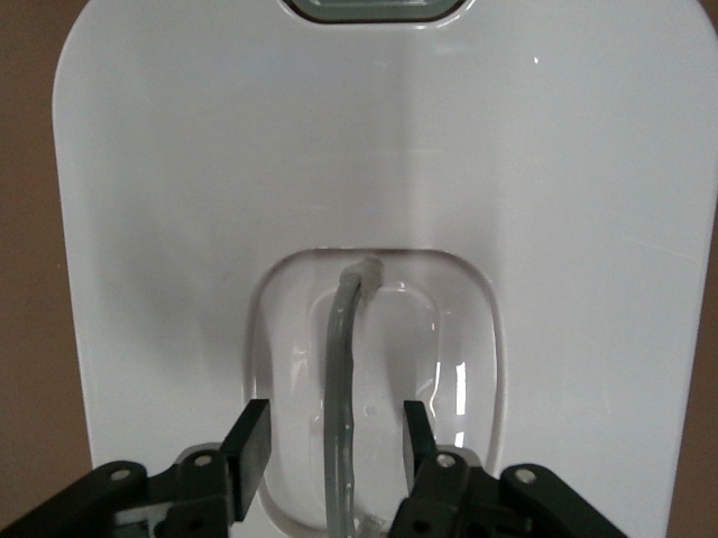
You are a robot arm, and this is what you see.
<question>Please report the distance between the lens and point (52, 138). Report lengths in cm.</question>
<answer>15.7 cm.</answer>
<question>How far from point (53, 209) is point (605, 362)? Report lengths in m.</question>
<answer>0.213 m.</answer>
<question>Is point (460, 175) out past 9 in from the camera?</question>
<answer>No.</answer>
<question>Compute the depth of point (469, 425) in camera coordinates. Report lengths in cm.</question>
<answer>16.6 cm.</answer>
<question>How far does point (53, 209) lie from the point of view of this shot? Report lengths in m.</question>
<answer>0.163 m.</answer>
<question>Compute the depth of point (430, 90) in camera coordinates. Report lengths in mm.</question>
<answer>142 mm.</answer>
